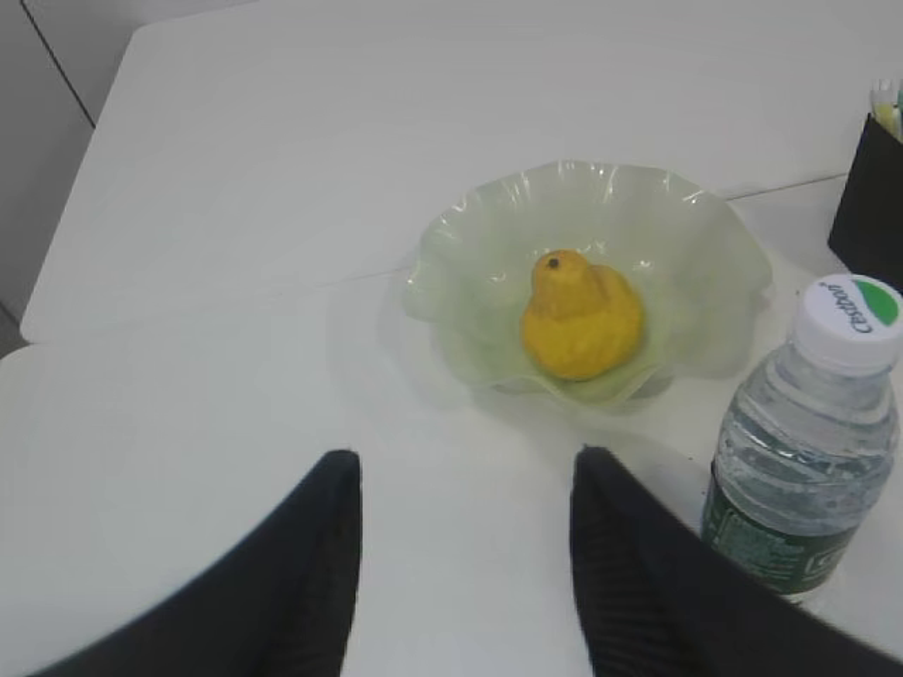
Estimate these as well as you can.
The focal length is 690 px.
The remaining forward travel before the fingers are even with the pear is 27cm.
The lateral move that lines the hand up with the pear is 7cm to the right.
